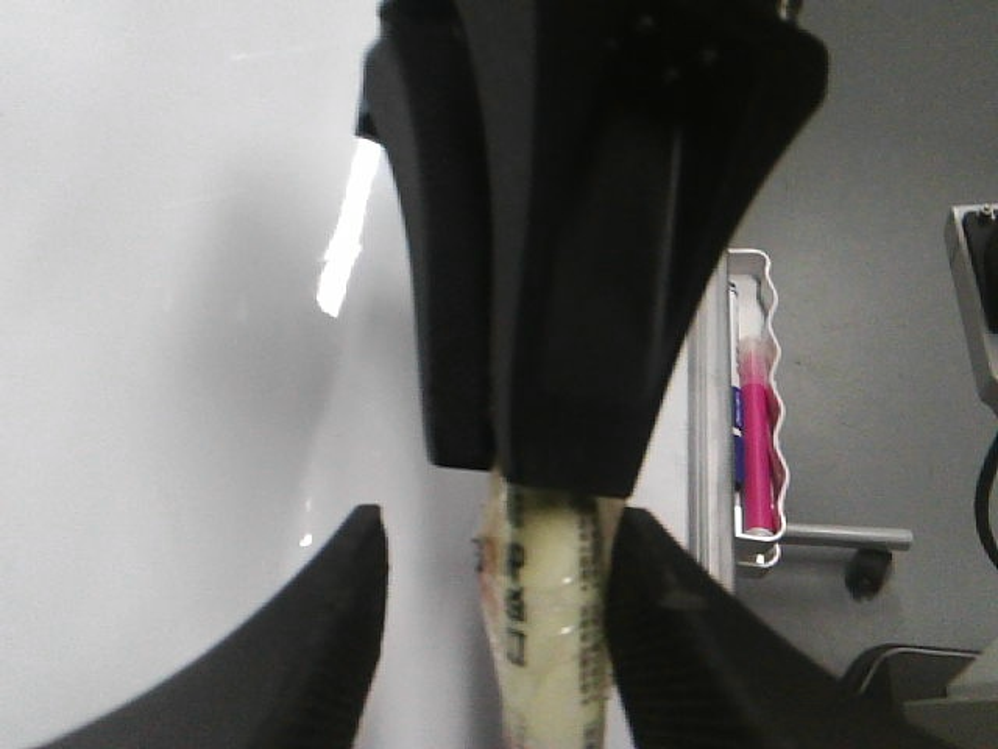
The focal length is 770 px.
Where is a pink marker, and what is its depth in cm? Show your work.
Position in the image: (753, 351)
Edges: (754, 339), (758, 534)
Apparent size = √((758 - 754)² + (534 - 339)²) = 195 px
Actual size ≈ 11.4 cm
Depth = focal length · actual size / apparent size = 770 · 11.4 / 195 = 45.0 cm
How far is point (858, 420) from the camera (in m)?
1.105
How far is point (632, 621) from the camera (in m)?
0.101
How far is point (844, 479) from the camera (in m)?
1.070
